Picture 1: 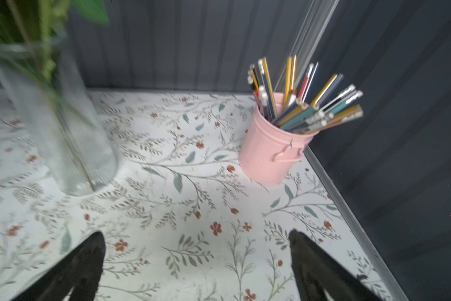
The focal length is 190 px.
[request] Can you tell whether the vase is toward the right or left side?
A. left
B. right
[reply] A
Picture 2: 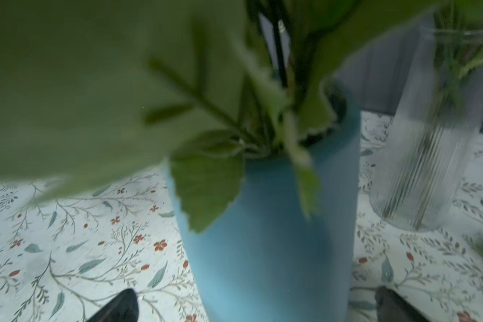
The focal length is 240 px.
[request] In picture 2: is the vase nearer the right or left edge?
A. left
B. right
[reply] B
